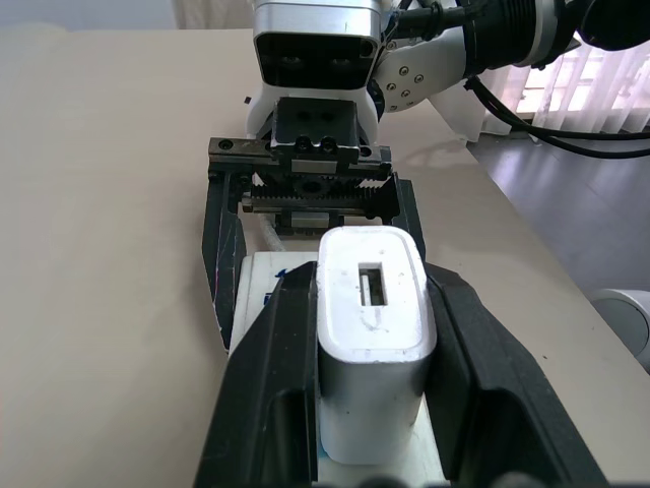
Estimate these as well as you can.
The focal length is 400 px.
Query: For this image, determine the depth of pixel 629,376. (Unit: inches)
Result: ~6.4 inches
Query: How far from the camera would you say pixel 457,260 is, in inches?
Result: ~8.4 inches
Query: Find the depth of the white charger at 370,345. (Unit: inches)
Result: ~2.9 inches
